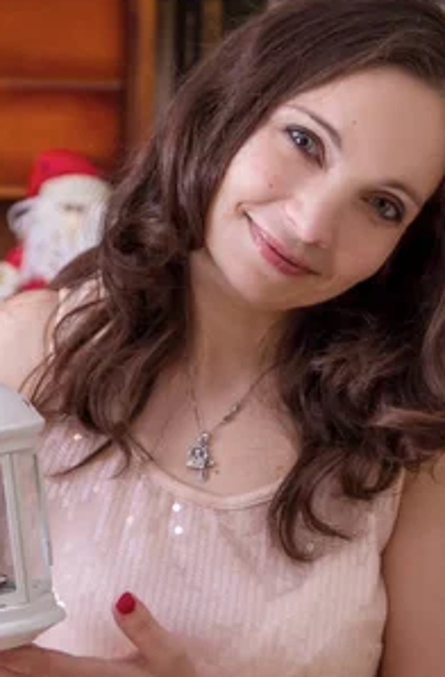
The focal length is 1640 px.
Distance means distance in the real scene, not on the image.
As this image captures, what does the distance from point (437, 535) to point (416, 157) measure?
29cm

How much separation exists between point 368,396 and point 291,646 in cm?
21

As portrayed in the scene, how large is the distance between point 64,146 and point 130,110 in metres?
0.12

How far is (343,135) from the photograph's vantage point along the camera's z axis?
3.81 feet

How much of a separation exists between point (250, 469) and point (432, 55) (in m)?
0.34

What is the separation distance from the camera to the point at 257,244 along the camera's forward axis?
3.81 ft

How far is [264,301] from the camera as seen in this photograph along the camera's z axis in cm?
119

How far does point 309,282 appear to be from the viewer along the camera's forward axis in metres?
1.17

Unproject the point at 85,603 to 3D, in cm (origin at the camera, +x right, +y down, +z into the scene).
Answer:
(-10, 19, 119)

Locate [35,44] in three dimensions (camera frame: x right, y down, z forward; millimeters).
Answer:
(-302, -474, 2629)

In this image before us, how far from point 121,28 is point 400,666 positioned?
1628 millimetres

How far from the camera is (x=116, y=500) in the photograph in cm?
122

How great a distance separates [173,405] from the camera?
128 cm

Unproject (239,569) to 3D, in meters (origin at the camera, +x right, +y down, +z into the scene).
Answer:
(0.01, 0.17, 1.20)

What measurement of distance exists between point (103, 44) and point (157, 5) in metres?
0.15

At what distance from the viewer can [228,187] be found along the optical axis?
121 cm

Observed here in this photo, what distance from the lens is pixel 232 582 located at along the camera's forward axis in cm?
120

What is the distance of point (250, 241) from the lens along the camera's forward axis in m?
1.17
